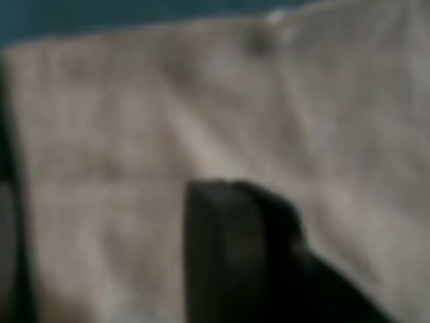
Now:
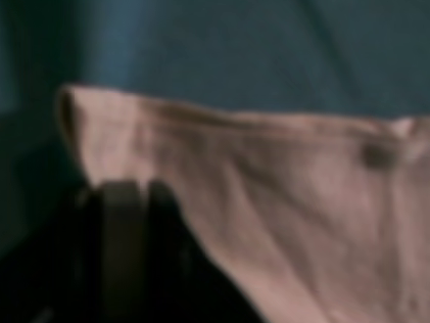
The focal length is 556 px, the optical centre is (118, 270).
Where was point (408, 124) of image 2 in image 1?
[279, 16]
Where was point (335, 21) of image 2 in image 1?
out of view
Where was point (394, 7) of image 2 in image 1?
out of view
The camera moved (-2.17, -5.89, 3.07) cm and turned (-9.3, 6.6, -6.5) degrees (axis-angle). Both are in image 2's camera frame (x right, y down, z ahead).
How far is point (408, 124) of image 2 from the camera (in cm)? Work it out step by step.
In image 1: (279, 16)
Lens distortion: small
Without the rotation = (279, 16) rotated by (9.3, -6.6, 6.5) degrees = (257, -74)
Shift in y = -74 - 124 = -198 px
Pixels from centre = -74 - 270 = -344 px
Depth = (focal length × move down - pixels from centre × move ahead) / shift = (556 × (-5.89) - (-344) × 3.07) / (-198) = (-3274.84 - (-1056.08)) / (-198) = -2218.76 / (-198) = 11.2 cm
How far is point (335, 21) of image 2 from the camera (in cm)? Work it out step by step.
In image 1: out of view, so can't triangulate
Depth by eye ≈ 10.9 cm
